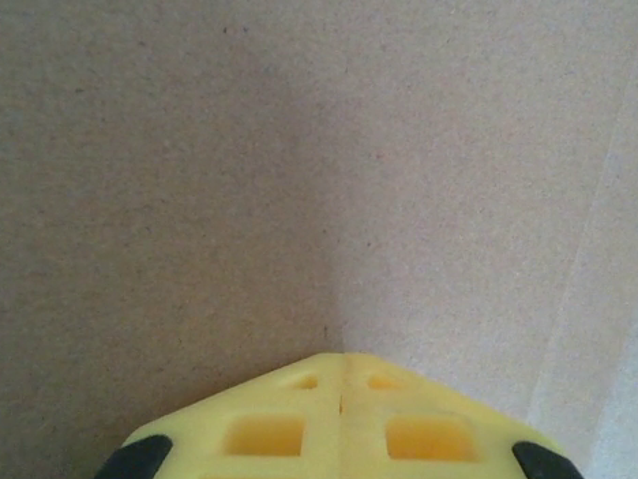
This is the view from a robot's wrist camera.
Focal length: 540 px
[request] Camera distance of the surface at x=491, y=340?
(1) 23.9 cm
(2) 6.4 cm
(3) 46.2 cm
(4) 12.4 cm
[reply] 4
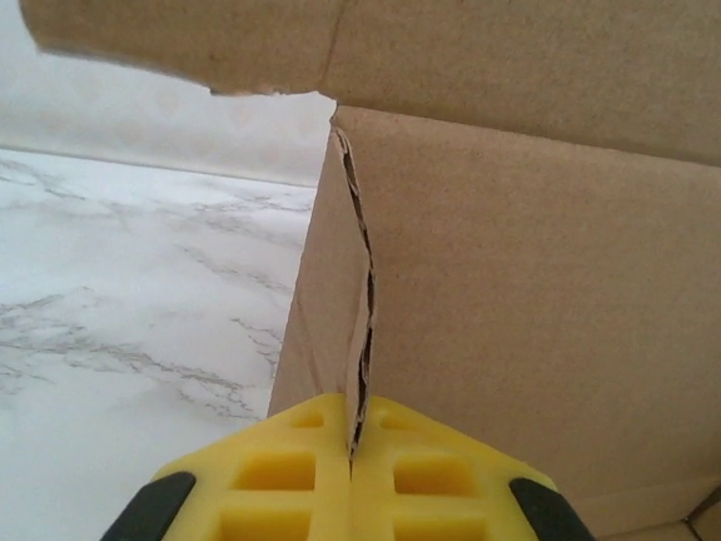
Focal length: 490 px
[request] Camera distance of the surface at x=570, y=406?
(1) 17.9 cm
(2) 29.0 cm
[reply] 1
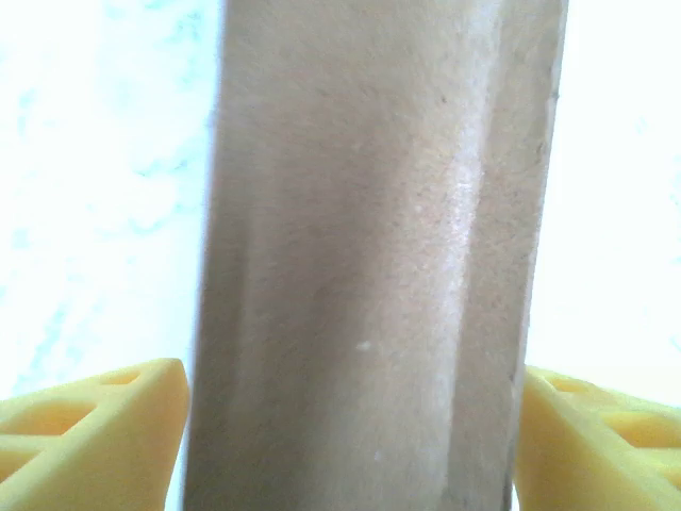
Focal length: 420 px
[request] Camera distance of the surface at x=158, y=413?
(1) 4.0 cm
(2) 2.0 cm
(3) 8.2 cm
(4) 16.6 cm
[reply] 3
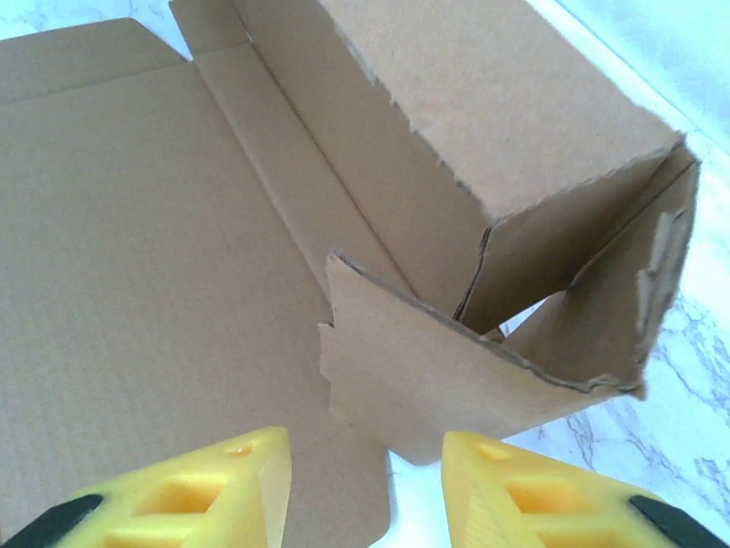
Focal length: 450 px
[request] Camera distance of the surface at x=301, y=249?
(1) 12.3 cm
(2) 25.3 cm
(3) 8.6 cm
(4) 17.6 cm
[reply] 2
